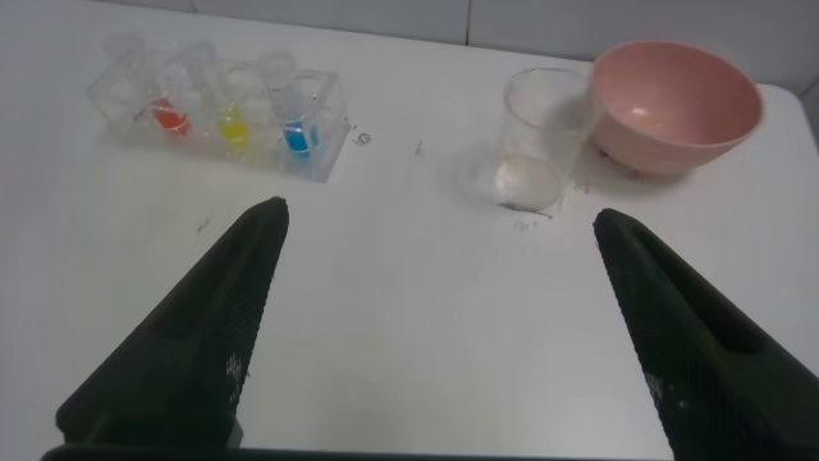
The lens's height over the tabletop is thirteen inches.
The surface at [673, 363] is ten inches above the tabletop.
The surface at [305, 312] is zero inches above the tabletop.
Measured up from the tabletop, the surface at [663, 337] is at ten inches.
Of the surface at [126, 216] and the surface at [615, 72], the surface at [126, 216] is lower.
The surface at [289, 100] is four inches above the tabletop.
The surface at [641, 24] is two inches above the tabletop.
